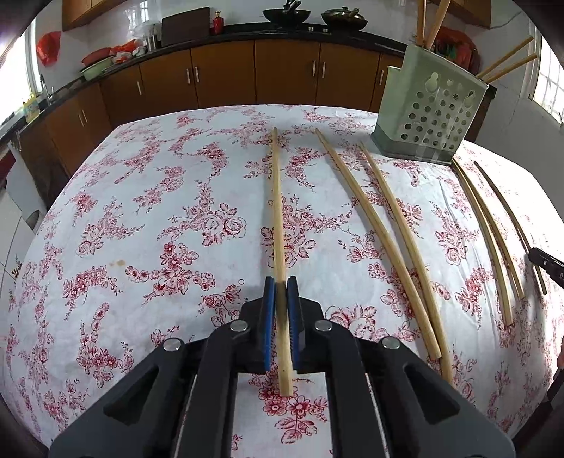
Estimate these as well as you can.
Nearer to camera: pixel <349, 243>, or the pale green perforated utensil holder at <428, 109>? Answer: Pixel <349, 243>
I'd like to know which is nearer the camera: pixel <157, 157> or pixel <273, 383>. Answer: Pixel <273, 383>
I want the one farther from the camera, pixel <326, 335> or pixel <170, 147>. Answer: Pixel <170, 147>
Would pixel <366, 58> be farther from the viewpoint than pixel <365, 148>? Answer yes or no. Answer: Yes
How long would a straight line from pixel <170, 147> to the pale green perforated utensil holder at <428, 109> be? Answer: Around 0.310 m
